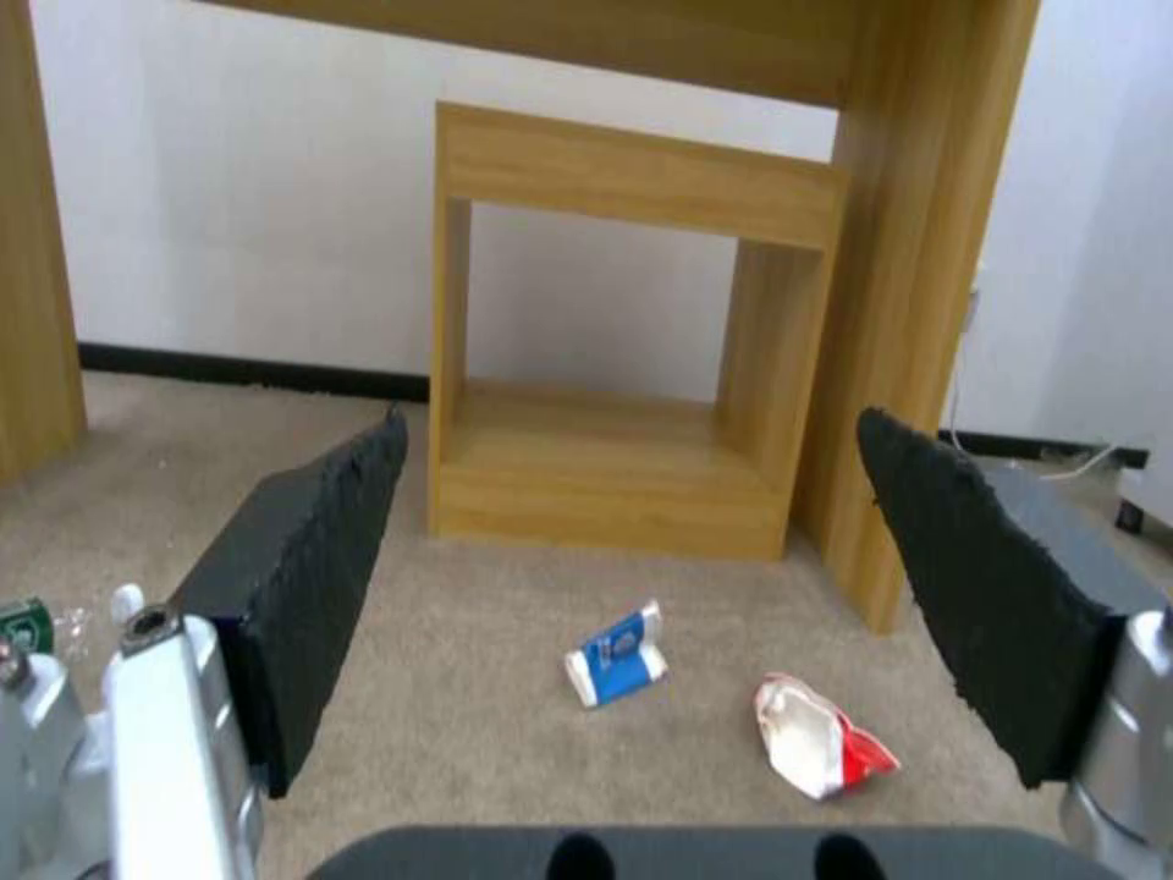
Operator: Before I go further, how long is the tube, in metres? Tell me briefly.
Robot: I'd say 0.113 m.
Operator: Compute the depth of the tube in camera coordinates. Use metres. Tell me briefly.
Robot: Roughly 0.694 m from the viewpoint.
